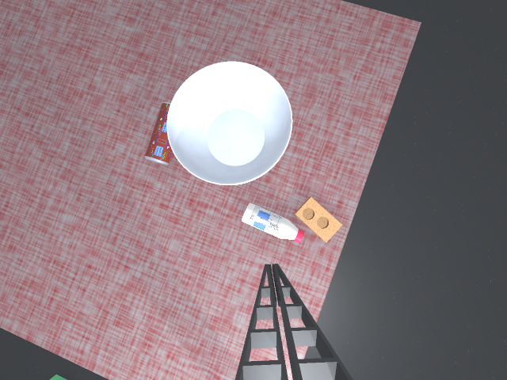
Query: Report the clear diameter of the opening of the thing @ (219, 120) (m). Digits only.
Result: 0.241
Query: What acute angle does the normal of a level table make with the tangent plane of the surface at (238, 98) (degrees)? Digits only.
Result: 43
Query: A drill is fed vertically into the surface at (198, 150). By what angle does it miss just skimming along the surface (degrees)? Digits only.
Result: 41
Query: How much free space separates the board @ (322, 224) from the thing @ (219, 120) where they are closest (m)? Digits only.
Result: 0.114
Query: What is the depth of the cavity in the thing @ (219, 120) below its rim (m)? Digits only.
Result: 0.094
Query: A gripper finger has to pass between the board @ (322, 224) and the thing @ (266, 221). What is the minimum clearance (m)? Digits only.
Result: 0.013
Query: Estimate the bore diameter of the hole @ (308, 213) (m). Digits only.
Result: 0.026
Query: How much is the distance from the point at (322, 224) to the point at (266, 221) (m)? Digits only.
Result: 0.131
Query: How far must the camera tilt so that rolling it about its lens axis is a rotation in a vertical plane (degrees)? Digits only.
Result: 84
